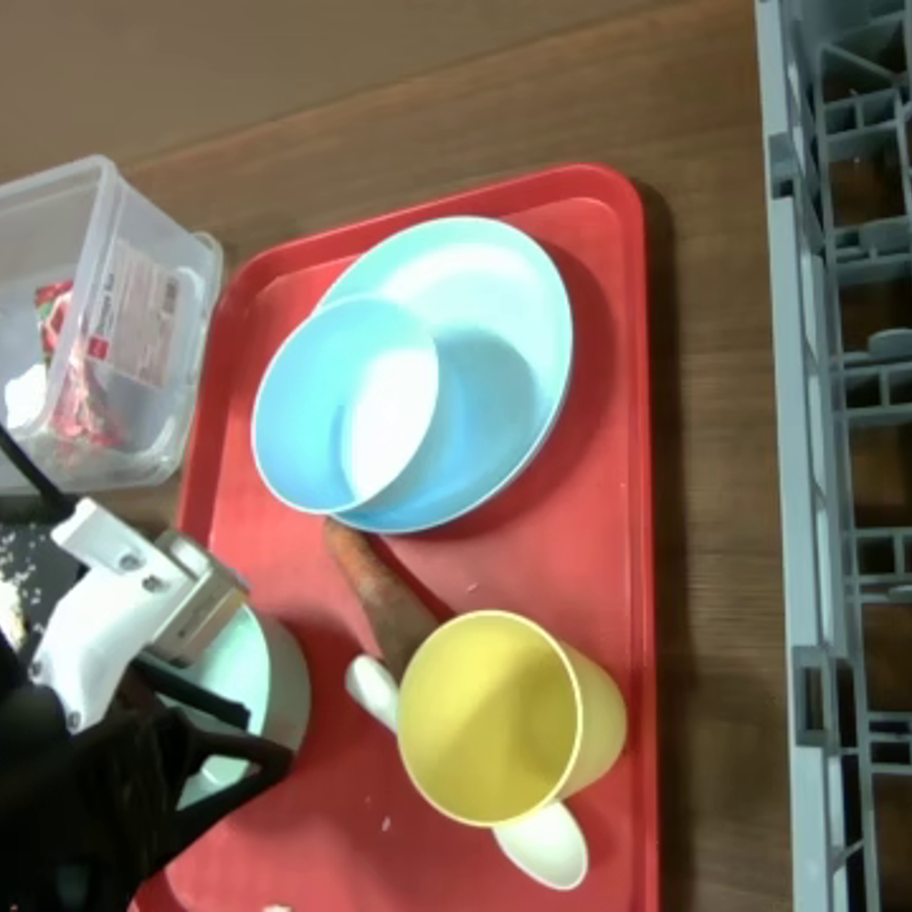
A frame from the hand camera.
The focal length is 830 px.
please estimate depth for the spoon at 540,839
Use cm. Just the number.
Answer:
35.3
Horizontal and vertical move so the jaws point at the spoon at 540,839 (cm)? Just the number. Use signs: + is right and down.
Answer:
-0.6, 22.6
